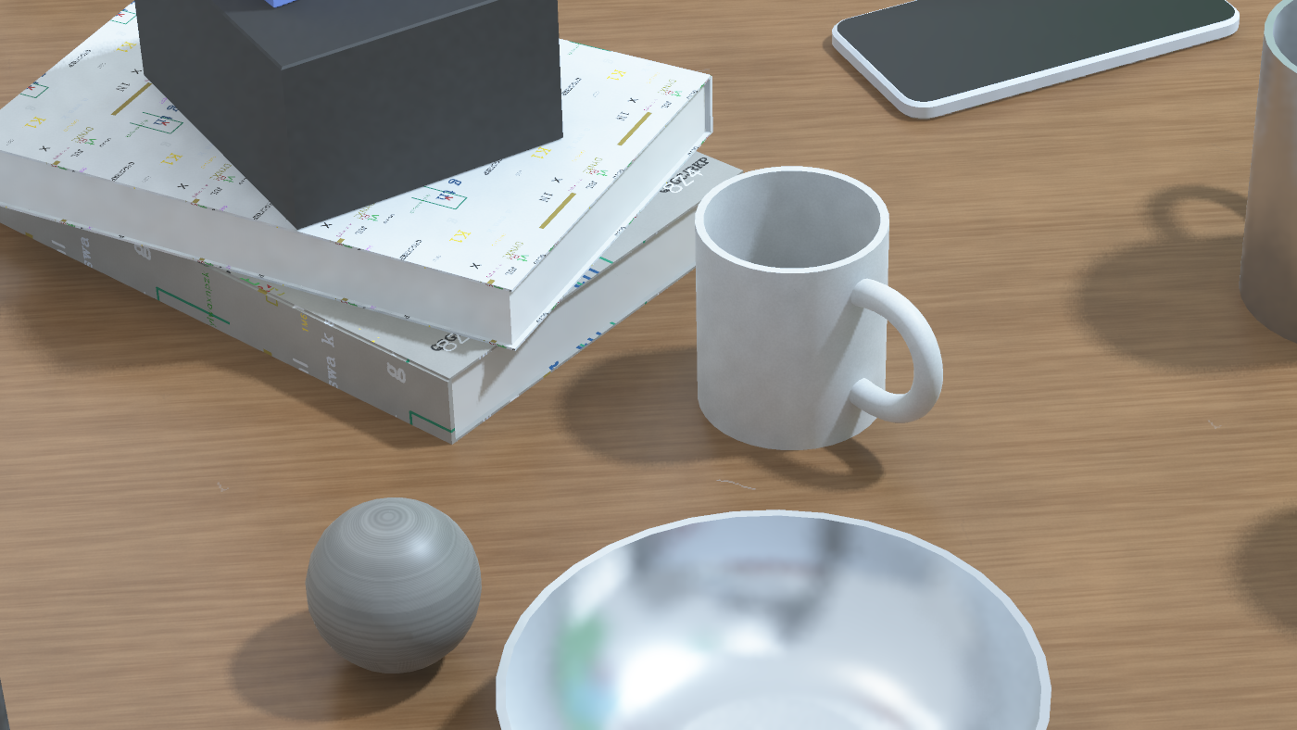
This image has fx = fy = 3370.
The ball at (393, 585) is how far from the camera?
about 105.4 cm
the phone at (1013, 44) vs the mug at (804, 322), which is further away
the phone
Compute the depth of point (591, 582) in camera coordinates.
about 107.0 cm
What depth does the camera see point (787, 99) at?
about 137.1 cm
What depth does the camera see point (1212, 110) at?
about 135.7 cm
